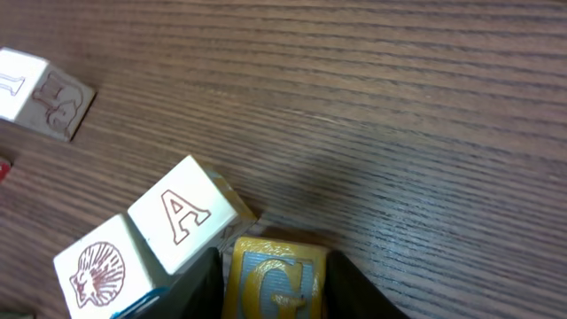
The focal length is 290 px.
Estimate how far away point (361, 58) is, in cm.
13.8
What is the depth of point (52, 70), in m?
0.13
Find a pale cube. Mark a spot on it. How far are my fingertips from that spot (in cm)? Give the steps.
Where the fingertips would meet: at (280, 263), depth ~ 9.5 cm
Pale cube: at (109, 269), depth ~ 9.7 cm
Forward = object depth - fingertip depth = 9.7 - 9.5 = 0.2 cm
Right of the fingertips ~ -5.8 cm
Down from the fingertips ~ 0.3 cm
Distance = sqrt(forward**2 + right**2 + down**2) = sqrt(0.2**2 + (-5.8)**2 + 0.3**2) = 5.8 cm
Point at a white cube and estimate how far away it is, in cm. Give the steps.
Position in the image: (46, 98)
Edge pixels: (27, 126), (50, 64)
Size in pixels = sqrt((50 - 27)**2 + (126 - 64)**2) = 66 px
Real size ~ 3.0 cm
Distance from the camera = focal length * real size / size in pixels = 290 * 3.0 / 66 = 13.2 cm
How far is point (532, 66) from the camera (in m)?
0.12
